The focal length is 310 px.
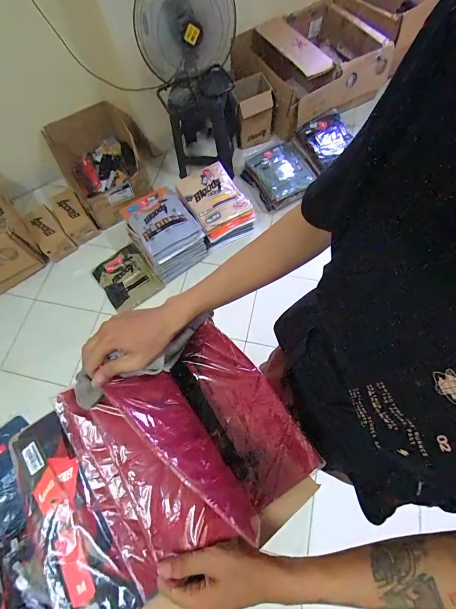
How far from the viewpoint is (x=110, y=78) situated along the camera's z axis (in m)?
1.592

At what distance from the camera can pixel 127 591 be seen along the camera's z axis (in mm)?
373

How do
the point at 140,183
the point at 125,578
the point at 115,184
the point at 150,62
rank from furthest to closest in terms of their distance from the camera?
the point at 115,184 > the point at 140,183 > the point at 150,62 > the point at 125,578

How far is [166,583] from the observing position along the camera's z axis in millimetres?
342

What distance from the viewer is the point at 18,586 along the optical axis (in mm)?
1056

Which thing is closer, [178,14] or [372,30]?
[178,14]

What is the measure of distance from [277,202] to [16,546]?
1.882 m

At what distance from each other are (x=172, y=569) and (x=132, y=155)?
227.5 cm

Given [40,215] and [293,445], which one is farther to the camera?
[40,215]

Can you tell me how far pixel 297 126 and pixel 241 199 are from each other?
21.96 inches

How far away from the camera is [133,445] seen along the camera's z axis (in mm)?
399

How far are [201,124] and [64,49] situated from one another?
0.693 metres

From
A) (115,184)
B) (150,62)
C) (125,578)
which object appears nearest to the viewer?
(125,578)

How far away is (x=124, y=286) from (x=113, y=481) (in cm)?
135.0

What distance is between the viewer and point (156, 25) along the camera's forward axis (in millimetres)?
1083

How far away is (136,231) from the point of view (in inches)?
59.28

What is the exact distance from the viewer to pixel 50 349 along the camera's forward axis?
1597 millimetres

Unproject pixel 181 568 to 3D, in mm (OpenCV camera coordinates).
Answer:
(-52, 293, 341)

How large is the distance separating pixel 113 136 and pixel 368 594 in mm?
2470

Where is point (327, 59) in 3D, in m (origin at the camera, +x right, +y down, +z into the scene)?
(0.589, -1.445, 1.812)

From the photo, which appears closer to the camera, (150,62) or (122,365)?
(122,365)

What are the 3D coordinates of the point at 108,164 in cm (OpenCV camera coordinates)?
(-78.0, -91.2, 201.1)

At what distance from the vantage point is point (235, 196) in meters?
1.584
